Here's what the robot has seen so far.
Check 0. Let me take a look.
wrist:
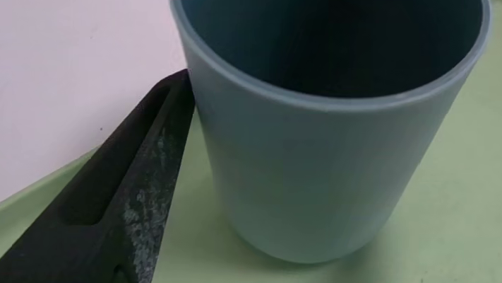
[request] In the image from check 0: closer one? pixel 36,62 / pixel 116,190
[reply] pixel 116,190
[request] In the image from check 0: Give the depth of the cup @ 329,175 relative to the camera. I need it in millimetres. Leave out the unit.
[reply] 105
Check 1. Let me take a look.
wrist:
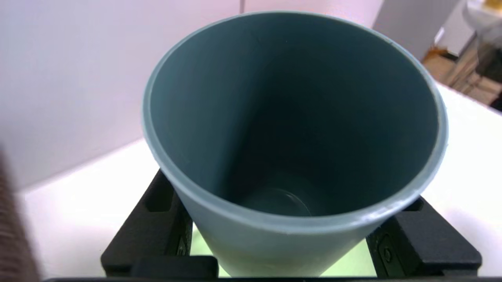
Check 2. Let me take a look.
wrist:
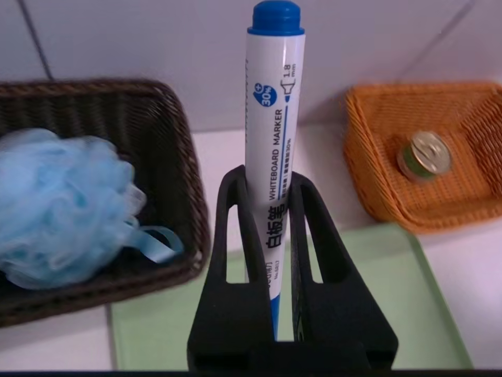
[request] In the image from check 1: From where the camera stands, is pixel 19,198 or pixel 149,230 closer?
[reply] pixel 149,230
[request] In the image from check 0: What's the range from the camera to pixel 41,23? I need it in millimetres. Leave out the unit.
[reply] 254
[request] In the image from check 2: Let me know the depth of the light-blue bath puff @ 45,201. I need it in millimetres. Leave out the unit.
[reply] 244
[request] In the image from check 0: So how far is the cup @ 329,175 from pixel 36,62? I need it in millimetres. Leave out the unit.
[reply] 186
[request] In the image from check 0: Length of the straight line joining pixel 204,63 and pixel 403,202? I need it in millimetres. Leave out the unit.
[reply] 124
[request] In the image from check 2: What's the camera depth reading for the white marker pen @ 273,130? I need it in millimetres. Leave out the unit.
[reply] 83
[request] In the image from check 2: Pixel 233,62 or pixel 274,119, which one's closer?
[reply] pixel 274,119
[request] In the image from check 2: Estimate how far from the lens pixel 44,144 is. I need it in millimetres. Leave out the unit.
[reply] 266
